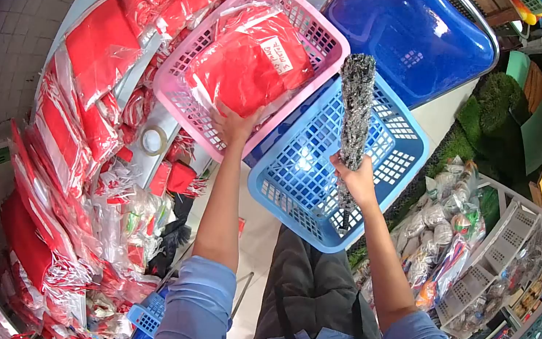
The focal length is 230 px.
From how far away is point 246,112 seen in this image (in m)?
0.585

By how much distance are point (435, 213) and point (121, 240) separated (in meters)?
1.442

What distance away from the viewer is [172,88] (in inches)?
20.85

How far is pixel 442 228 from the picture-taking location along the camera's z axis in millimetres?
754

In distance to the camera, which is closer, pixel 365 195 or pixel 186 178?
pixel 365 195

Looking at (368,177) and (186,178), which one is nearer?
(368,177)

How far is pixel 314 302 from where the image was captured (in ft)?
1.851

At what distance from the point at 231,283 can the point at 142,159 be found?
0.576 m

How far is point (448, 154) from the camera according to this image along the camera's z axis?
38.88 inches

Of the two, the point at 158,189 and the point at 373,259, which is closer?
the point at 373,259

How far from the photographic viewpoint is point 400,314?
27.5 cm

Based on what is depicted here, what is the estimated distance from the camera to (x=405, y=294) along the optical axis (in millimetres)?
293

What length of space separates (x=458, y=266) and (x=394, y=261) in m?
0.755

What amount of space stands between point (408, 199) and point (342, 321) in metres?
0.862

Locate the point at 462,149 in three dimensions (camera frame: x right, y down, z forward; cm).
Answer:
(111.0, -11.6, 95.6)

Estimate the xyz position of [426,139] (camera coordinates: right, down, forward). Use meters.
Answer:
(0.413, -0.081, 0.494)

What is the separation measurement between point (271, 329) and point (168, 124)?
2.182ft

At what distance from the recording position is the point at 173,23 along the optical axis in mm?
242

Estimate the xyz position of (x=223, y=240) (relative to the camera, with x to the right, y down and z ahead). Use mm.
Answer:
(-76, 111, 338)

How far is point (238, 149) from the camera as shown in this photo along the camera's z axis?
0.449m

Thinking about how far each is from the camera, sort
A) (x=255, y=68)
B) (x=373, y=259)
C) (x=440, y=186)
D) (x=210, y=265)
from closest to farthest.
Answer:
(x=210, y=265) → (x=373, y=259) → (x=255, y=68) → (x=440, y=186)

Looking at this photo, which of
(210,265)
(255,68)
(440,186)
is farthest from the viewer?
(440,186)

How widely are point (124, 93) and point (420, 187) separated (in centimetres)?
132.6
